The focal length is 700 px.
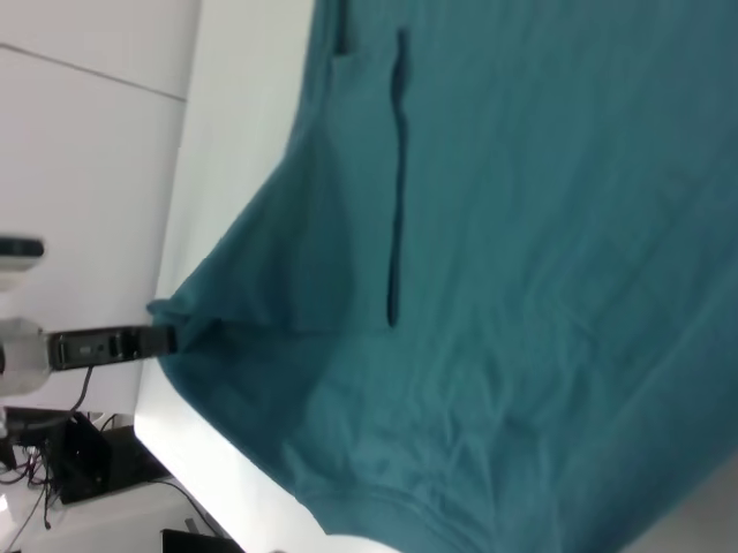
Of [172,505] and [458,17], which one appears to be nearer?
[458,17]

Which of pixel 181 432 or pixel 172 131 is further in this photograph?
pixel 172 131

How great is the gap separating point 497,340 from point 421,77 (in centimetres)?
17.8

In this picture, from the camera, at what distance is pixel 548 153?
323mm

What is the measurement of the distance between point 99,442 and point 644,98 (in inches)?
73.27

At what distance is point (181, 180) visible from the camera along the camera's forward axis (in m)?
0.838

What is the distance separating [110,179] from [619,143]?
2.324ft

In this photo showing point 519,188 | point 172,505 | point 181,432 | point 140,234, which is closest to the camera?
point 519,188

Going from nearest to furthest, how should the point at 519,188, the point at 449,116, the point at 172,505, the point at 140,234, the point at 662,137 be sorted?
the point at 662,137
the point at 519,188
the point at 449,116
the point at 140,234
the point at 172,505

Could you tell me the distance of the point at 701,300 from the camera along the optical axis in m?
0.249

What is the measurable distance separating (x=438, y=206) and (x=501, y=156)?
0.052 meters

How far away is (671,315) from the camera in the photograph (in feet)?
0.848

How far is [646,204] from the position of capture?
27.4cm

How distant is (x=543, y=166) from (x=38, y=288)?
27.44 inches

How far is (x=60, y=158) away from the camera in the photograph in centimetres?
82.2

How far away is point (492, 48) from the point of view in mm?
368

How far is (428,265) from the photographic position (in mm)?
388

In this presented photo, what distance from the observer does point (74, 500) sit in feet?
5.971

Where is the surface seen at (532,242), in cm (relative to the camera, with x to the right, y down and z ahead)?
(7.2, -1.7, 32.3)

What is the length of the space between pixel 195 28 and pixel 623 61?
2.309 feet

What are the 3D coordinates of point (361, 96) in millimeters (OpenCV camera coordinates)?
(-10, -124, 475)

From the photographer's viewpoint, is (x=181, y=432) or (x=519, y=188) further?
(x=181, y=432)

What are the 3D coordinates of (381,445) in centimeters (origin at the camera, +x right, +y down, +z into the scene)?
(0.3, 9.4, 39.2)
